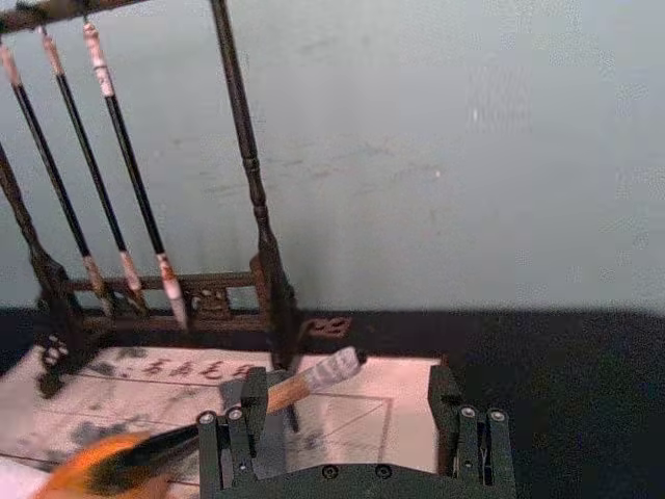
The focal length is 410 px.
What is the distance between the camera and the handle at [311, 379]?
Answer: That's 21.4cm.
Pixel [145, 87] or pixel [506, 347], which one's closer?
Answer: Pixel [506, 347] is closer.
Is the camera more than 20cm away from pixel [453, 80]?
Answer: yes
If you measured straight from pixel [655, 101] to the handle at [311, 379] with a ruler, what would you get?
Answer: approx 35.4cm
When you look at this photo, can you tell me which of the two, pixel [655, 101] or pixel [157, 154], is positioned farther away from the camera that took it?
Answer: Pixel [157, 154], I'd say.
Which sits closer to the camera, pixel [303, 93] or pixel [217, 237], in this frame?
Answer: Going with pixel [303, 93].
